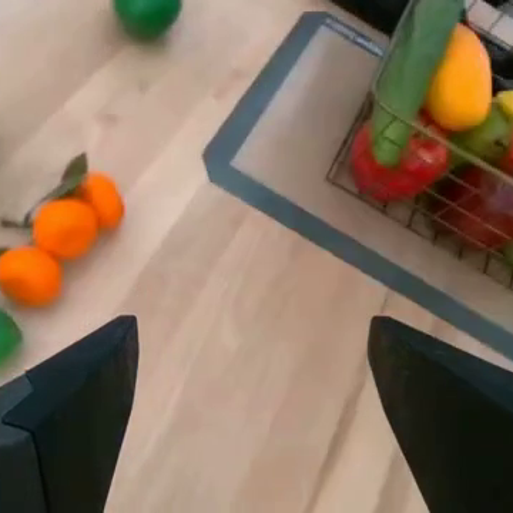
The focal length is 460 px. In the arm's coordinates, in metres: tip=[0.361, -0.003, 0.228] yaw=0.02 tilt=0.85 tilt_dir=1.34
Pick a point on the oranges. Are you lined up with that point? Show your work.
Oranges: at (59, 234)
Spot straight below the gripper: (134, 439)
Gap right in the image ≈ -0.064 m
Gap up in the image ≈ 0.122 m
Image right, in the arm's axes = (cos(yaw), sin(yaw)) = (cos(0.02), sin(0.02)) = (1.000, 0.020)
Image up, in the arm's axes = (-sin(yaw), cos(yaw)) = (-0.020, 1.000)
Move = gap right × image right + gap up × image up = -0.064 × (1.000, 0.020) + 0.122 × (-0.020, 1.000) = (-0.066, 0.121) m
Goal = tip + move = (0.361, -0.003) + (-0.066, 0.121) = (0.295, 0.118) m
Distance to move = √((-0.066)² + 0.121²) = 0.138 m
Lined up (within 0.02 m)? 0.138 ≥ 0.02, so no
